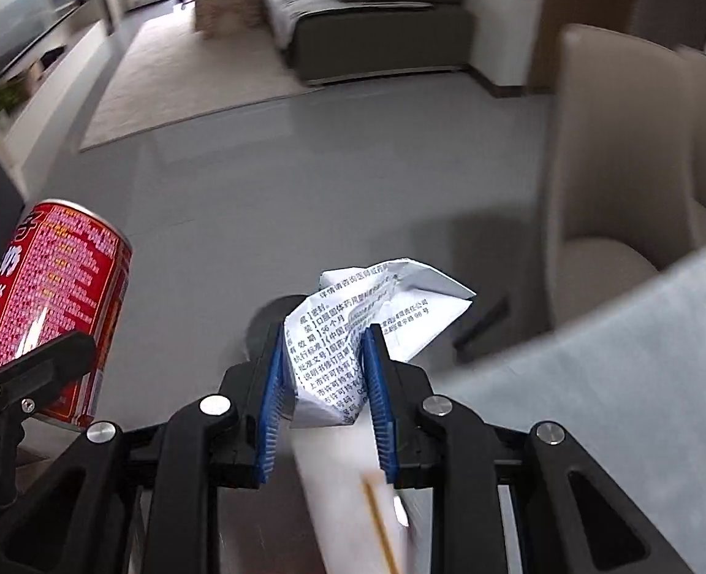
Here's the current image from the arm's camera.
Tell me which of point (x=302, y=219) and the crumpled white printed paper at pixel (x=349, y=330) is more distant from the lens. point (x=302, y=219)
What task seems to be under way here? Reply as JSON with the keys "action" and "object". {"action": "holding or moving with a gripper", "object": "crumpled printed paper"}
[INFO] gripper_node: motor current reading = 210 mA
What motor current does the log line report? The log line reports a motor current of 210 mA.
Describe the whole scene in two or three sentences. A black gripper with blue pads holds a crumpled piece of white paper printed with Chinese text, and a red can is seen at the left beside another dark gripper part. Behind them is a room with a smooth grey floor, a pale rug and upholstered chairs. A pale surface fills the lower right.
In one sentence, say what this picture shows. A gripper is pinching a crumpled sheet of printed paper in a grey-floored room, with a red can off to the left.
Depth estimate for point (x=492, y=48), please. Round it. 1.7 metres
Quick one: the rug at pixel (x=202, y=79) or the spot at pixel (x=631, y=373), which is farther out from the camera? the rug
